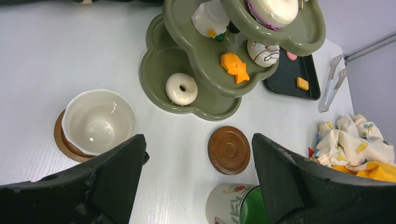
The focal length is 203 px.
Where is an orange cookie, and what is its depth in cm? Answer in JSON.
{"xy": [235, 66], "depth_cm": 33.7}
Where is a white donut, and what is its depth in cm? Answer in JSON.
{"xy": [181, 89], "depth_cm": 42.6}
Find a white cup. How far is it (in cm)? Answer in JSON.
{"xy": [98, 120], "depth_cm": 33.8}
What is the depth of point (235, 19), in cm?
22.2
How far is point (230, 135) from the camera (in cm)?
46.5
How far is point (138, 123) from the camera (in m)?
0.39
